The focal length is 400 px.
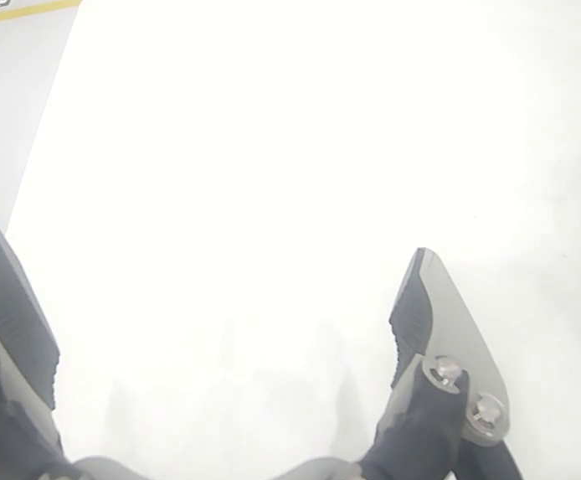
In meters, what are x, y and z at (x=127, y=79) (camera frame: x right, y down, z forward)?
(-0.149, -0.149, 0.347)

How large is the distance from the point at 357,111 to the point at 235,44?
14.4cm

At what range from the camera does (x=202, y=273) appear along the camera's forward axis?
0.241m

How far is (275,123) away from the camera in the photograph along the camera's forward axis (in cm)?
31.4

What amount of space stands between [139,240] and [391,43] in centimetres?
28.2

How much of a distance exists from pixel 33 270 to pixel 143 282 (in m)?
0.079

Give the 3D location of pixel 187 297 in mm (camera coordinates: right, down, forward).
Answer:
(-60, 34, 231)

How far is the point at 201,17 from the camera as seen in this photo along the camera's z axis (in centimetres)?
40.2

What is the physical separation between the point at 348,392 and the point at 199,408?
0.074 meters

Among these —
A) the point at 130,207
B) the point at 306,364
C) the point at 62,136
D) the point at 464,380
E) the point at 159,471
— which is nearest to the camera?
the point at 464,380

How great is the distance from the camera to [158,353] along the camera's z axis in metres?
0.212

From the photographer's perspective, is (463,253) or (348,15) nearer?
(463,253)

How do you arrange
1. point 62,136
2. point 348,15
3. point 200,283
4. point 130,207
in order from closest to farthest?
point 200,283 → point 130,207 → point 62,136 → point 348,15

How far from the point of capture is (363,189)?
0.279 m

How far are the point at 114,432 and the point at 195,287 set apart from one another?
0.291 ft

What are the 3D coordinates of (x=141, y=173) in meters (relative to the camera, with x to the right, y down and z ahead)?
(-0.110, -0.050, 0.286)

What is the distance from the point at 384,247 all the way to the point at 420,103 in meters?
0.138

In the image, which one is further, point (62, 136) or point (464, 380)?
point (62, 136)

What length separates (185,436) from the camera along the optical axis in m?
0.189

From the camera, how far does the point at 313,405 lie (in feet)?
0.655

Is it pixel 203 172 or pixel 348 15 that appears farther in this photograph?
pixel 348 15

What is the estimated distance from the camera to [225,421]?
194 mm

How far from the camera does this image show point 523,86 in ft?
1.103
